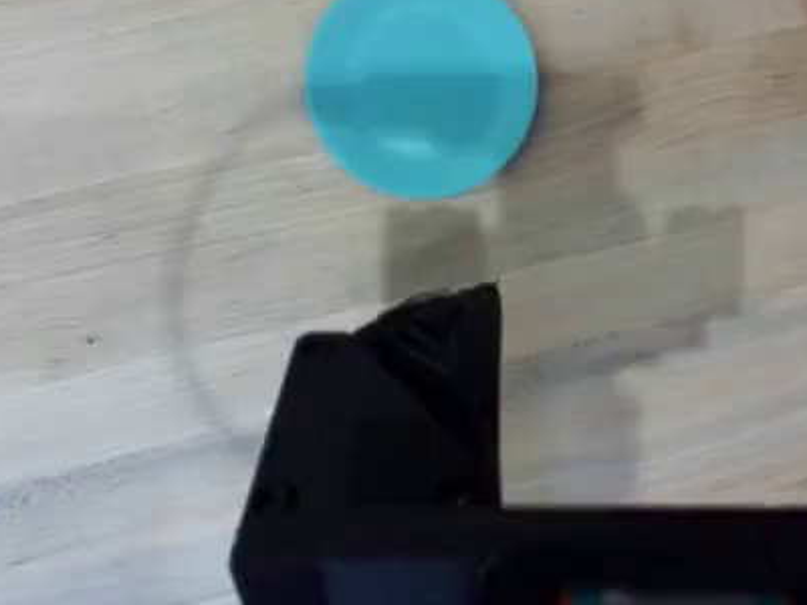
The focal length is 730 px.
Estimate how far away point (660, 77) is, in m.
0.38
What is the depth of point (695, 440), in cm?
41.1
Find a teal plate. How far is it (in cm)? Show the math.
Location: (420, 77)
Opposite edges: (305, 82), (537, 82)
Apparent size = 537 - 305 = 232 px
Real size ≈ 11.6 cm
Distance from the camera = focal length * real size / apparent size = 730 * 11.6 / 232 = 36.5 cm
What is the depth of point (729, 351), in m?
0.41
